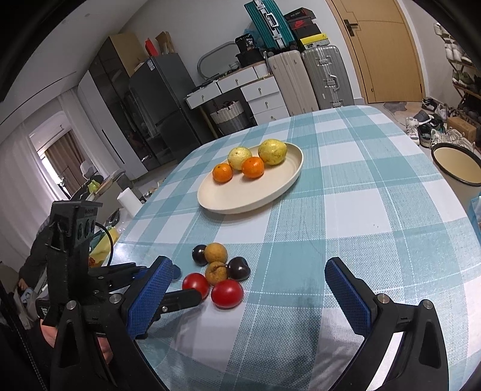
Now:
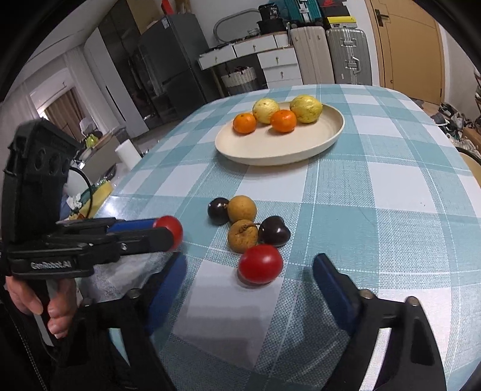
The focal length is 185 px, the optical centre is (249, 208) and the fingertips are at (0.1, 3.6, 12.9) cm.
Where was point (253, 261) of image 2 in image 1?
[220, 291]
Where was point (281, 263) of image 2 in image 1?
[241, 292]
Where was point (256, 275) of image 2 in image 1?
[223, 302]
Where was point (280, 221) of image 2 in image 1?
[241, 261]
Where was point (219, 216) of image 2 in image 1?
[201, 259]
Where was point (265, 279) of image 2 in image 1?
[228, 304]
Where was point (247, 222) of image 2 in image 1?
[218, 263]
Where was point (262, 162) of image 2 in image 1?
[234, 211]
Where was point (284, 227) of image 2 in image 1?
[244, 265]
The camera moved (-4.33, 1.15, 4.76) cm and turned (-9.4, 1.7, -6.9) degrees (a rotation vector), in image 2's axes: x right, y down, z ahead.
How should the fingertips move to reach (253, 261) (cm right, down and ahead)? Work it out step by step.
In image 1: (220, 291)
Lens distortion: too large to triangulate
Estimated depth: about 11.9 cm
Right of the camera = (x - centre x) * depth / focal length = (253 - 249) * 11.9 / 185 = 0.3 cm
Down from the camera = (y - centre y) * depth / focal length = (261 - 208) * 11.9 / 185 = 3.4 cm
From the fingertips = (right, down, depth) - fingertips = (0.3, 3.4, 11.9) - (0.1, 3.6, 12.9) = (0.2, -0.2, -1.0) cm
If I closed now, would that point be between the fingertips? yes
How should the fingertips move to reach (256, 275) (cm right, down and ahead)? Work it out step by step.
In image 1: (223, 302)
Lens distortion: too large to triangulate
Estimated depth: about 11.7 cm
Right of the camera: about 0.5 cm
Down from the camera: about 4.5 cm
From the fingertips = (right, down, depth) - fingertips = (0.5, 4.5, 11.7) - (0.1, 3.6, 12.9) = (0.4, 0.9, -1.2) cm
If I closed now, would that point be between the fingertips? yes
